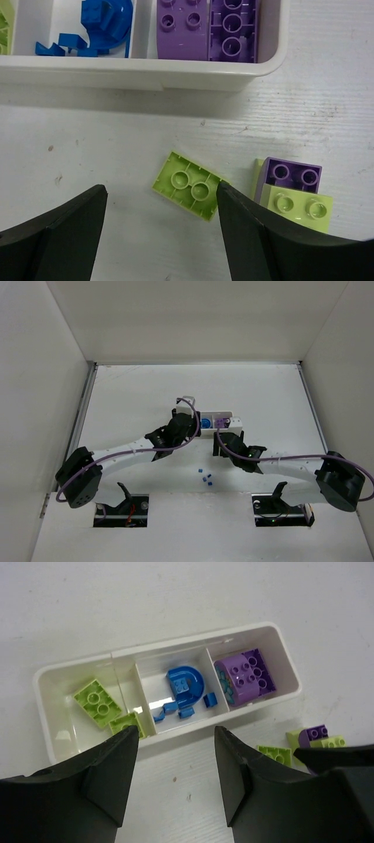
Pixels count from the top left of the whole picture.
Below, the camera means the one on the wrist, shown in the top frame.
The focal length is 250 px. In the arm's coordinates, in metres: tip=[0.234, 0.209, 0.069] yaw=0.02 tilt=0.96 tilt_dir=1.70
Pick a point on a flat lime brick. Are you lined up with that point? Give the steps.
Flat lime brick: pixel (189, 185)
Going straight down, the gripper lands at: (169, 187)
Offset right in the picture ≈ 0.014 m
Offset up in the picture ≈ 0.001 m
Picture right, in the arm's axes = (cos(yaw), sin(yaw)) = (cos(0.02), sin(0.02)) = (1.000, 0.020)
Picture up, in the arm's axes = (-sin(yaw), cos(yaw)) = (-0.020, 1.000)
Move = offset right × picture right + offset up × picture up = 0.014 × (1.000, 0.020) + 0.001 × (-0.020, 1.000) = (0.014, 0.001) m
Goal = tip + move = (0.234, 0.209) + (0.014, 0.001) = (0.248, 0.210) m
Distance to move = √(0.014² + 0.001²) = 0.014 m
Lined up (within 0.02 m)? 0.014 < 0.02, so yes
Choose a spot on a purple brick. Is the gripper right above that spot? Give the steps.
Purple brick: pixel (294, 175)
Going straight down, the gripper lands at: (169, 187)
Offset right in the picture ≈ 0.077 m
Offset up in the picture ≈ 0.006 m
Picture right, in the arm's axes = (cos(yaw), sin(yaw)) = (cos(0.02), sin(0.02)) = (1.000, 0.020)
Picture up, in the arm's axes = (-sin(yaw), cos(yaw)) = (-0.020, 1.000)
Move = offset right × picture right + offset up × picture up = 0.077 × (1.000, 0.020) + 0.006 × (-0.020, 1.000) = (0.077, 0.008) m
Goal = tip + move = (0.234, 0.209) + (0.077, 0.008) = (0.311, 0.217) m
Distance to move = √(0.077² + 0.008²) = 0.077 m
Lined up (within 0.02 m)? 0.077 ≥ 0.02, so no
